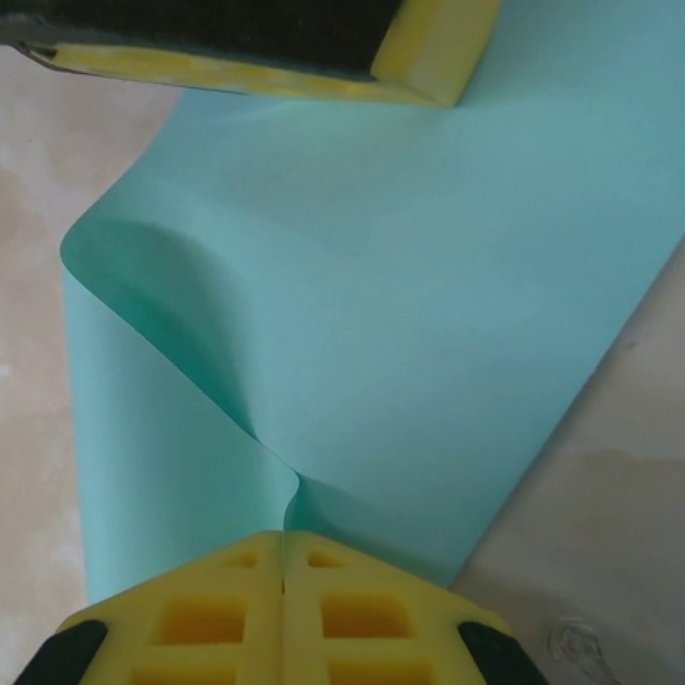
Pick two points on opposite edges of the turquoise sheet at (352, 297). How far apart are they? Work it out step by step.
Actual size ≈ 10.9 cm
Edge pixels: (67, 312), (651, 282)
Apparent size = √((651 − 67)² + (312 − 282)²) = 585 px
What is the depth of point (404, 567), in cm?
8.8
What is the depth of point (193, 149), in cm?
11.4
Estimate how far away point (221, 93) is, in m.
0.112
